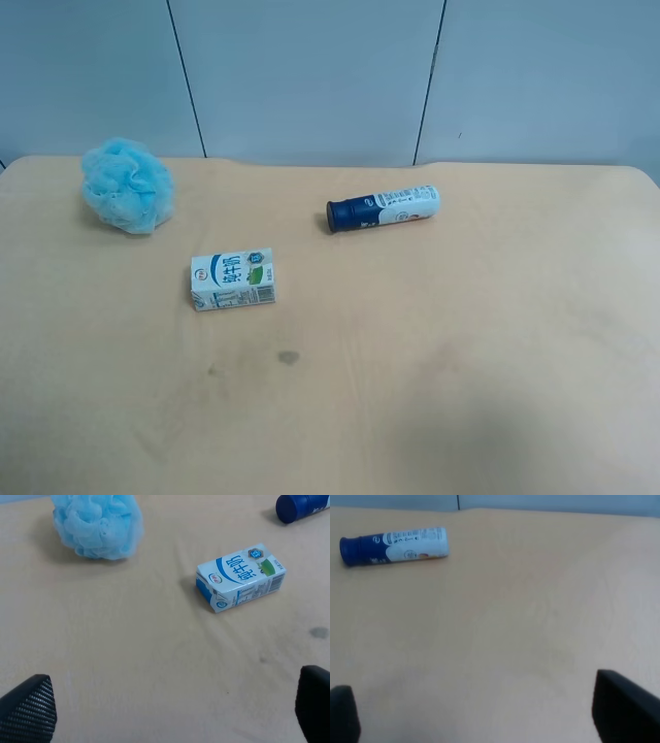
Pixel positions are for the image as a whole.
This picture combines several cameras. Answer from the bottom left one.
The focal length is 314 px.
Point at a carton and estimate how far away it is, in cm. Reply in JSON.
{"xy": [239, 577], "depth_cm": 43.0}
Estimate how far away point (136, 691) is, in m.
0.39
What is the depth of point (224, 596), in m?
0.42
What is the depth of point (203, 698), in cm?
37.8
